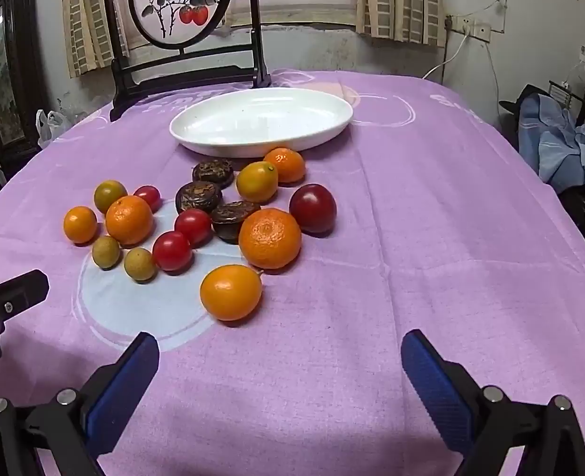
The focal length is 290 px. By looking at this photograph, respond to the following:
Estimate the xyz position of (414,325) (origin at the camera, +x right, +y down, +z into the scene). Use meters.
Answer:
(0.080, 0.055, 0.171)

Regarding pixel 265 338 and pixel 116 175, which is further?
pixel 116 175

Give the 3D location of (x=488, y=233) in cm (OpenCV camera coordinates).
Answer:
(18.3, -0.6, 22.7)

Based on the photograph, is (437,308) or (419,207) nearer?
(437,308)

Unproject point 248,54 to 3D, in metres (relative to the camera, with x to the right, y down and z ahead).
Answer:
(-0.175, -0.776, 1.038)

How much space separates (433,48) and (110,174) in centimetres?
123.1

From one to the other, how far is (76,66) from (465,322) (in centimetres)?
153.3

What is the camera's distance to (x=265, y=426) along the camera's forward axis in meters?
0.131

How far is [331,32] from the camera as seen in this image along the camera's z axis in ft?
3.123

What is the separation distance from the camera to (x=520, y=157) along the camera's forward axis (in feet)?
1.156

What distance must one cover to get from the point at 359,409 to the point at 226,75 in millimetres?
633

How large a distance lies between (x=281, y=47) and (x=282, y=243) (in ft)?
3.730

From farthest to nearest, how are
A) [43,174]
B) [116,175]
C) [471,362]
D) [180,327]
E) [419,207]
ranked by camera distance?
[43,174] → [116,175] → [419,207] → [180,327] → [471,362]

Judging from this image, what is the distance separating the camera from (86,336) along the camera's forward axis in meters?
0.166

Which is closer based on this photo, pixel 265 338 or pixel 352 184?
pixel 265 338

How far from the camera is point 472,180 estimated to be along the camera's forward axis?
29.3cm

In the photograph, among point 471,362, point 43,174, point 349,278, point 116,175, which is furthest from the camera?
point 43,174

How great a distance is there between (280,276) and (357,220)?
8.8cm

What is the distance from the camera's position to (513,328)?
15.6 centimetres

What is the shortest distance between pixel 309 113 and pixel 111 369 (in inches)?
17.29

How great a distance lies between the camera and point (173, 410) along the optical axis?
135 millimetres

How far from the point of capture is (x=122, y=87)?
1.798ft

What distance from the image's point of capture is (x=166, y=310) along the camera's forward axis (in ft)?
0.615
